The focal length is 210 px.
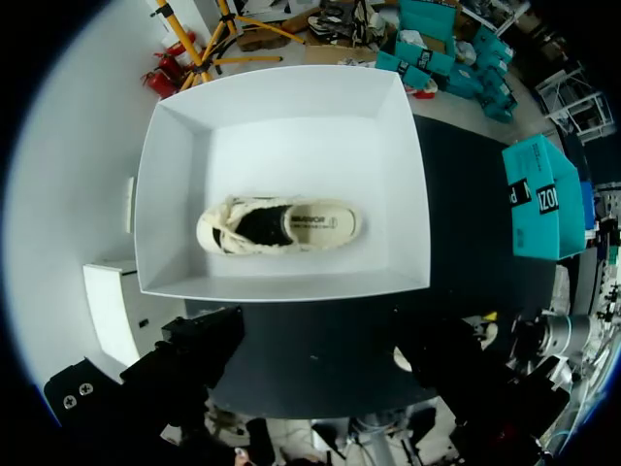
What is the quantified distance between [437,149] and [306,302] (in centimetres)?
40.0

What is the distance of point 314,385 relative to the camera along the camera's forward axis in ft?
1.14

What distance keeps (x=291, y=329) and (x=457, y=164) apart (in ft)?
1.57

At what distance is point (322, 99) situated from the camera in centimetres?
28.4

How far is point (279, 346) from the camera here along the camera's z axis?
0.35 metres

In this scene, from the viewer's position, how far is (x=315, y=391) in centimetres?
34.8

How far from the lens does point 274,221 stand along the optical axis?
272 millimetres

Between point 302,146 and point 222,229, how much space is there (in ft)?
0.66

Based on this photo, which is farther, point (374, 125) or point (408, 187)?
point (374, 125)

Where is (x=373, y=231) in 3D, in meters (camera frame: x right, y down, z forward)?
(0.097, -0.012, 0.345)

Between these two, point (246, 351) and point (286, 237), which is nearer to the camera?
point (286, 237)

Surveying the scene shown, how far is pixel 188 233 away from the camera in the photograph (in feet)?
1.12

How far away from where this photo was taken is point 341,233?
0.31 m

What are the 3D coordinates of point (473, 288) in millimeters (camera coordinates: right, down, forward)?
(348, 111, 349)

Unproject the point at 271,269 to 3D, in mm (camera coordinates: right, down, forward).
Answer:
(-78, 53, 345)

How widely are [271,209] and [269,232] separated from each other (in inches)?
1.25

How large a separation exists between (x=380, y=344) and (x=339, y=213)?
263 millimetres

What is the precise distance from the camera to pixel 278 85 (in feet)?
0.78

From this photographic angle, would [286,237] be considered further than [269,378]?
No

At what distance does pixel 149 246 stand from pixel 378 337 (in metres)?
0.42

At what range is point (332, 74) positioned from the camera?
214mm
